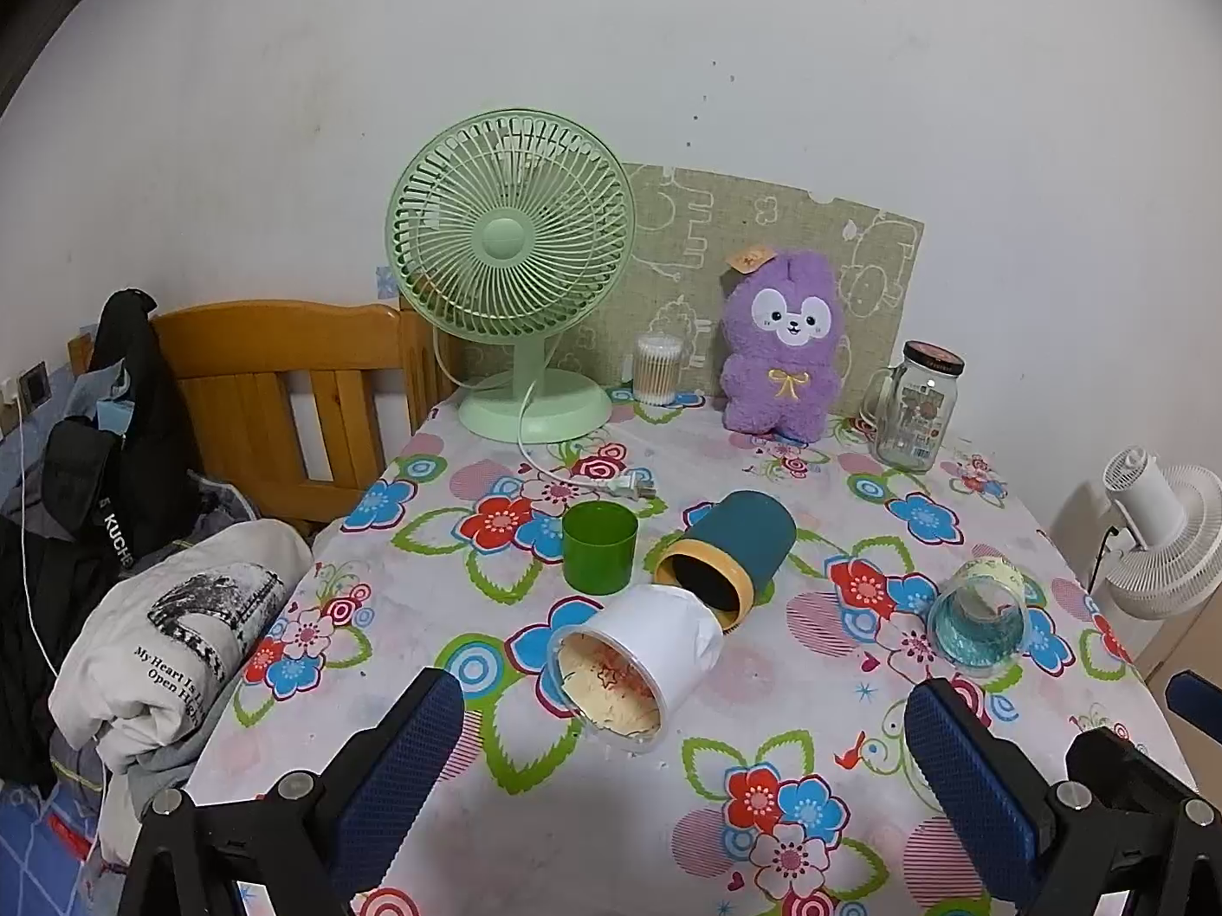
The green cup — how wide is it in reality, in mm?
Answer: 48 mm.
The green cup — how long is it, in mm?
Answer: 67 mm.
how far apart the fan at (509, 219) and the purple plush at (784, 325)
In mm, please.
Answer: 316 mm.
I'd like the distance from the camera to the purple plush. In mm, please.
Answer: 551 mm.
